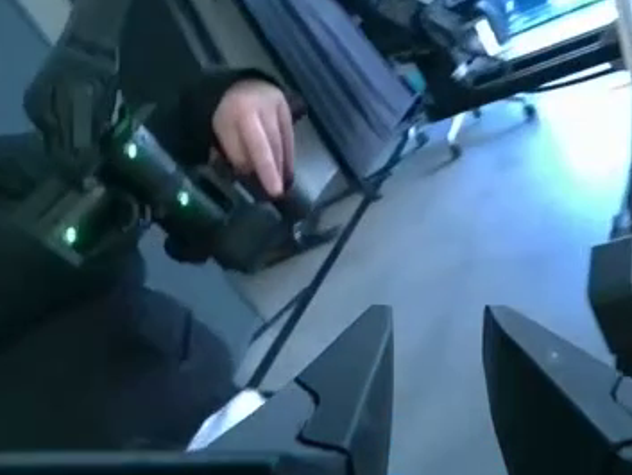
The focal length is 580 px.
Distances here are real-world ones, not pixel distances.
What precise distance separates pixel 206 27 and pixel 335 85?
692mm

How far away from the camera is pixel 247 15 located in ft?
8.787

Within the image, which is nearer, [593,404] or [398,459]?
[593,404]

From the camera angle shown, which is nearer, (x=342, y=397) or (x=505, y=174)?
(x=342, y=397)

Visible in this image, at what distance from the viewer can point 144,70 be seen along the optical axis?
2685mm

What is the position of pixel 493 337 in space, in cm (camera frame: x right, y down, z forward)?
(2.9, 1.7, 9.2)

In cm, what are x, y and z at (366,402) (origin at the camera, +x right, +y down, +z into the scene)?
(0.6, 1.9, 6.7)

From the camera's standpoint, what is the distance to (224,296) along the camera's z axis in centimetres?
230.5

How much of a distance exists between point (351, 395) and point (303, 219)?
3.020 metres

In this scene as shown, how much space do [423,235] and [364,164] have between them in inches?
36.03

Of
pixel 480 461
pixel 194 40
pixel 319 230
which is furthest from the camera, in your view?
pixel 319 230

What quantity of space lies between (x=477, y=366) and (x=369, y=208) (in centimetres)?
137.6

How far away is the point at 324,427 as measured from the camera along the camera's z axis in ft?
0.202

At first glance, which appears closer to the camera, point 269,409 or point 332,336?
point 269,409

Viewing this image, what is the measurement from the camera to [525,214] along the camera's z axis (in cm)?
197.1

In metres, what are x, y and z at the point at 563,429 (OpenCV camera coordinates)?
(0.030, 0.023, 0.067)

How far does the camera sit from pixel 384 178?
2.997m

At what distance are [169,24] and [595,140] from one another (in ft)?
6.028

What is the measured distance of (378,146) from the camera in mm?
3169

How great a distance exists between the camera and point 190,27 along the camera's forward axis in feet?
8.414

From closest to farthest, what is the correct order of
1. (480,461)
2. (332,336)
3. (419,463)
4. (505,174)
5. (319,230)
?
(480,461), (419,463), (332,336), (505,174), (319,230)

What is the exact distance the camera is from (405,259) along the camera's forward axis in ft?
7.187
